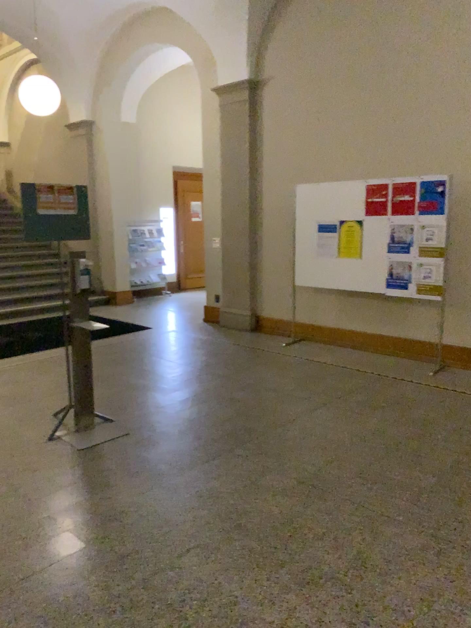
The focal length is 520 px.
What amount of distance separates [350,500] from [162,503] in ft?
3.43

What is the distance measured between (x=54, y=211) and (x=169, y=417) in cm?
179

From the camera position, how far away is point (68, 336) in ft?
12.8

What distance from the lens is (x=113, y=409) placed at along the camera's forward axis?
14.0 ft

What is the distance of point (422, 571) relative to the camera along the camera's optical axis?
91.3 inches

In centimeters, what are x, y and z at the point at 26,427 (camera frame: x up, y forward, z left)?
(-91, 397, 157)

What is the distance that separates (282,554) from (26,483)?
162 cm

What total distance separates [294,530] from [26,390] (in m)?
3.07

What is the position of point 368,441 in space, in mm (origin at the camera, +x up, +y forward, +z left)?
(-939, 3654, -932)

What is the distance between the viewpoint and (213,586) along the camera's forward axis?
223cm

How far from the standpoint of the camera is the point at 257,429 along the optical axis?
3.88 m

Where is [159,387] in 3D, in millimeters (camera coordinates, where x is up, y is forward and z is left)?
(-738, 4801, 688)

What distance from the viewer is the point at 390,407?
4270 millimetres

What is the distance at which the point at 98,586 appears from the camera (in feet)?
7.37

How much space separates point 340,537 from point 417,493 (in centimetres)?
65

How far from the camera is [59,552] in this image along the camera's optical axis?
248 centimetres

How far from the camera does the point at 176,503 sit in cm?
289
